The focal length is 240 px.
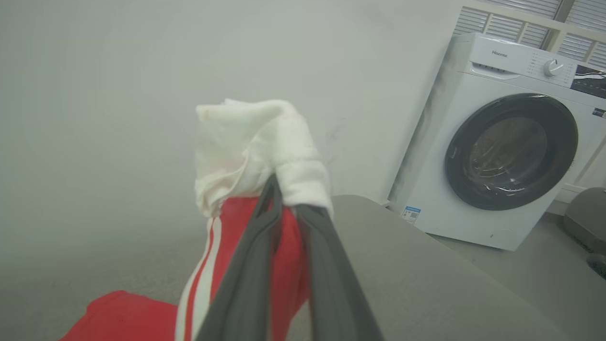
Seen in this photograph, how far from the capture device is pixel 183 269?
1.071ft

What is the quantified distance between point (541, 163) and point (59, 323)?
67.54 inches

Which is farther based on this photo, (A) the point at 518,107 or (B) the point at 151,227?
(A) the point at 518,107

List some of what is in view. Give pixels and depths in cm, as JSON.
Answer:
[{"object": "washing machine", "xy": [508, 142], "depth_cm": 114.0}]

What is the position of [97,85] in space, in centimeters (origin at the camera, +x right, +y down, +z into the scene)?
(-32.7, -13.5, 35.2)

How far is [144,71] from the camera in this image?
15.03 inches

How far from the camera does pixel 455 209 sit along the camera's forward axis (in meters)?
1.269

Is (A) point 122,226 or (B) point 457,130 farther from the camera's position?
(B) point 457,130

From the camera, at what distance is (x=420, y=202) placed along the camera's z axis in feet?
4.104

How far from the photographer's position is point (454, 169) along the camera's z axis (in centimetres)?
113.5

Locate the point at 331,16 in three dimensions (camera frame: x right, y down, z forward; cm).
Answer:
(6.8, -37.5, 55.2)

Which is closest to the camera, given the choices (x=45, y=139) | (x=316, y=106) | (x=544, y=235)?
(x=45, y=139)

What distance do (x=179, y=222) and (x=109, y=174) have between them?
17.9 cm

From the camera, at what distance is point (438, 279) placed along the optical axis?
408 millimetres

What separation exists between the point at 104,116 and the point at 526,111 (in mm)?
1487

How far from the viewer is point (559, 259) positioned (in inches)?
55.33

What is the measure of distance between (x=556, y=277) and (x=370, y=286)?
1.629 m

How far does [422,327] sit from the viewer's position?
31.5cm
